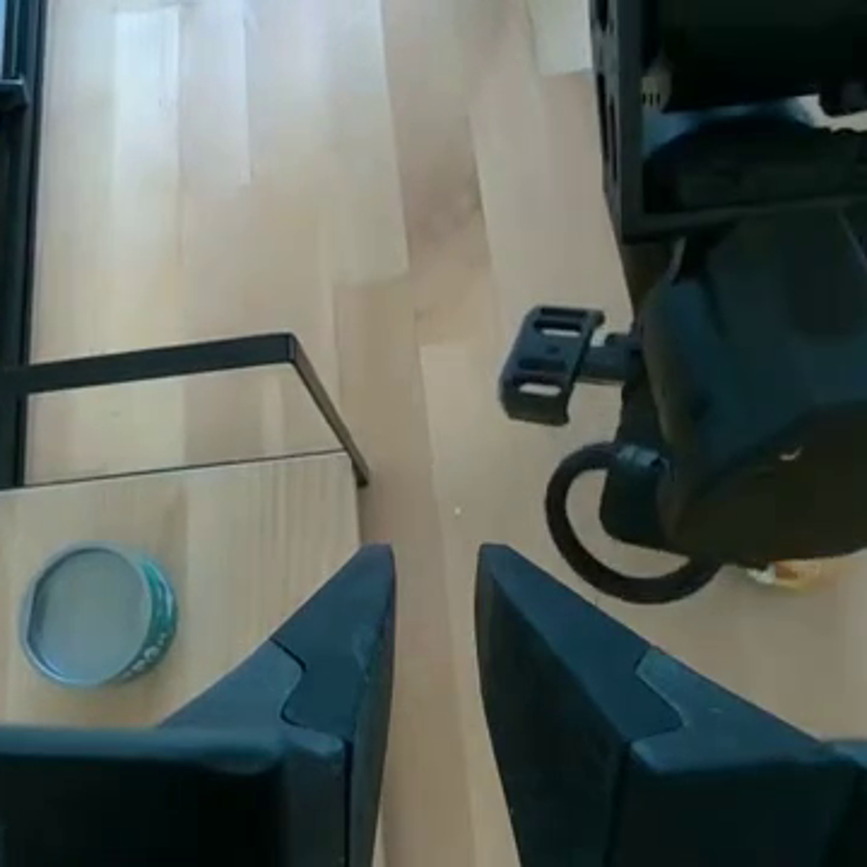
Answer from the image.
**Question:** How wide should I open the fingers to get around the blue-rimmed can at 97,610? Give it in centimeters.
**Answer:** Side to side, the width of the blue-rimmed can at 97,610 is about 6.9 centimeters.

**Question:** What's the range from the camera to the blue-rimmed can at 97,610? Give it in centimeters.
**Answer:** Looking through the camera, the blue-rimmed can at 97,610 is about 36.1 centimeters away.

